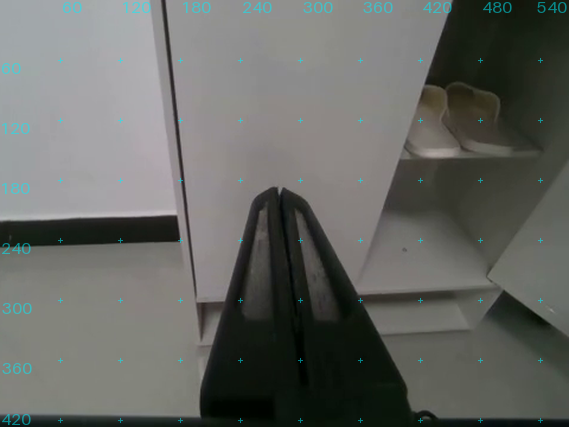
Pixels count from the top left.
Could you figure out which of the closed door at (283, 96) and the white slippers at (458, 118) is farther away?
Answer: It would be the white slippers.
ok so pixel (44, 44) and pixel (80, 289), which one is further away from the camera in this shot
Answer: Pixel (80, 289), it's more distant.
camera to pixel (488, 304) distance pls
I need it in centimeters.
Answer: Estimated at 63.4 cm.
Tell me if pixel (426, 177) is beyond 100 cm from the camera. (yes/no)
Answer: No
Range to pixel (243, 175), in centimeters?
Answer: Close to 39.0 cm.
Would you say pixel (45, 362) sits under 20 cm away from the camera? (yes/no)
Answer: No
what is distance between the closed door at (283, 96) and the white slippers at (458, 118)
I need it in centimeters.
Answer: About 30.1 cm, straight-line.
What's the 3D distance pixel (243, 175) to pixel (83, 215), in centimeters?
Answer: My estimate is 45.6 cm.
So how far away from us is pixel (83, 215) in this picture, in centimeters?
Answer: 69.6 cm, roughly.
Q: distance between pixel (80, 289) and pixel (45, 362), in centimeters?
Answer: 13.6 cm
